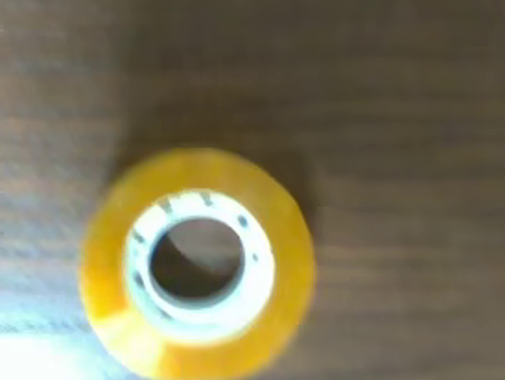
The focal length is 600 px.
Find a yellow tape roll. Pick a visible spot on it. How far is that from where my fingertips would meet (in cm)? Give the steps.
Where the fingertips would meet: pixel (232, 342), depth ≈ 9.5 cm
Yellow tape roll: pixel (196, 344), depth ≈ 14.0 cm
Ahead = object depth - fingertip depth = 14.0 - 9.5 = 4.5 cm
Right of the fingertips ≈ -0.9 cm
Down from the fingertips ≈ 1.7 cm
Distance = √(ahead² + right² + down²) = √(4.5² + (-0.9)² + 1.7²) = 4.9 cm
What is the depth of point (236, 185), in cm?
14.0
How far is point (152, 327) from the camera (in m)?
0.14
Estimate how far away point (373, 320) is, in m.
0.16
